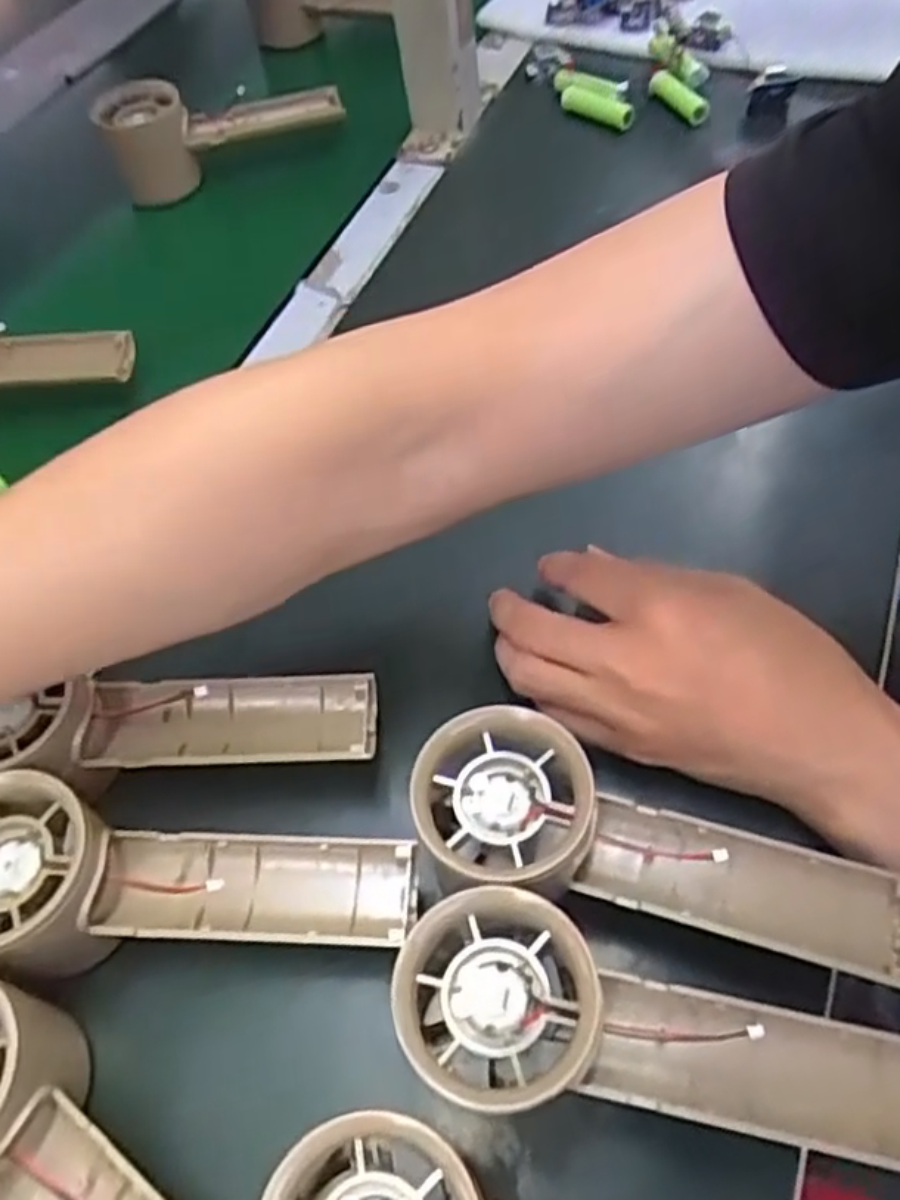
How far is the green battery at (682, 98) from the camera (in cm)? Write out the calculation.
Edges: (651, 76), (706, 118)
True size ≈ 4.6 cm
Apparent size = sqrt((706 - 651)^2 + (118 - 76)^2) = 69 px
Focal length ≈ 880 px
Distance from the camera = focal length * true size / apparent size = 880 * 4.6 / 69 = 58.7 cm
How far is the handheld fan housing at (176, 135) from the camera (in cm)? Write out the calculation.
Edges: (129, 194), (338, 89)
True size ≈ 15.5 cm
Apparent size = sqrt((338 - 129)^2 + (194 - 89)^2) = 234 px
Distance from the camera = focal length * true size / apparent size = 880 * 15.5 / 234 = 58.3 cm
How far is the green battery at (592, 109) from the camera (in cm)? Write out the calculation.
Edges: (560, 95), (633, 120)
True size ≈ 5.1 cm
Apparent size = sqrt((633 - 560)^2 + (120 - 95)^2) = 77 px
Distance from the camera = focal length * true size / apparent size = 880 * 5.1 / 77 = 58.3 cm
